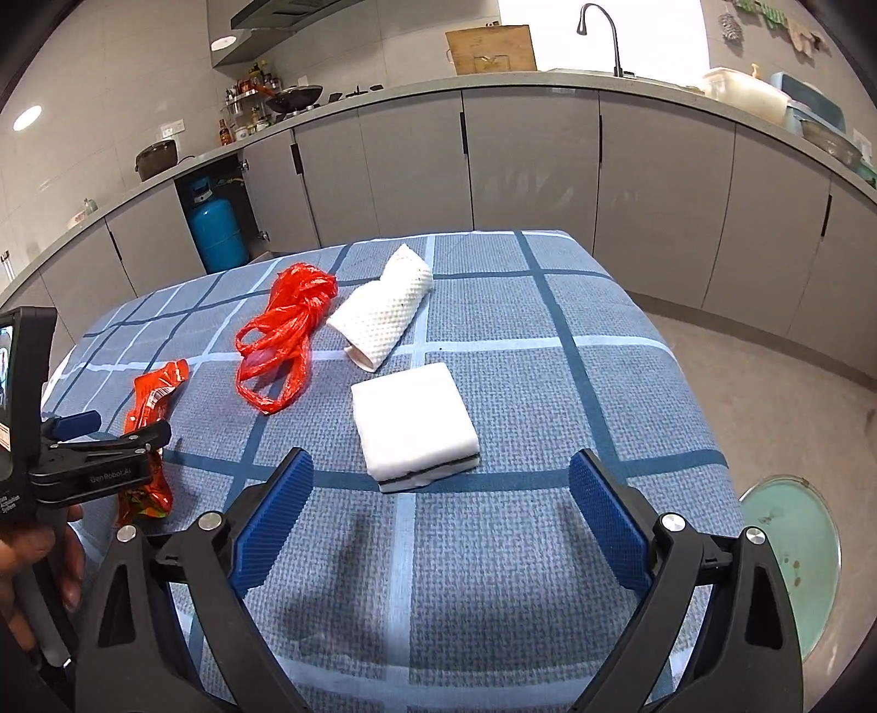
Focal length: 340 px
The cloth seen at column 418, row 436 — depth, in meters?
0.151 m.

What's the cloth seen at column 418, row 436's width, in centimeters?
roughly 5.2 cm

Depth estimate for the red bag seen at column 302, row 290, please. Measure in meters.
It's about 0.258 m away.

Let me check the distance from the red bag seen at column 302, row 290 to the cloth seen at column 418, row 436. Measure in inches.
Around 6.8 in, point to point.

